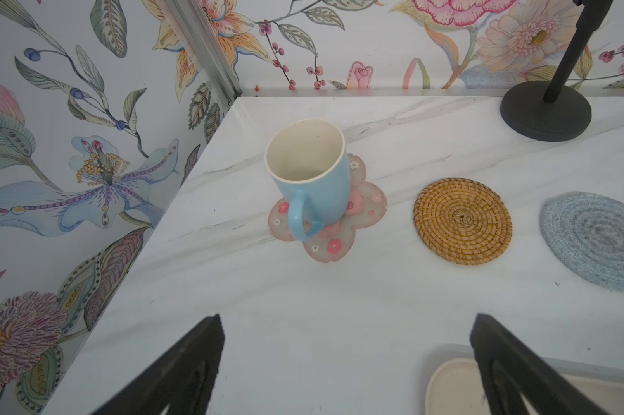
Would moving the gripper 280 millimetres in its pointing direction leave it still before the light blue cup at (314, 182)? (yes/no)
no

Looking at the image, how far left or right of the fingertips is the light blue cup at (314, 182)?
It comes to 28 millimetres to the left.

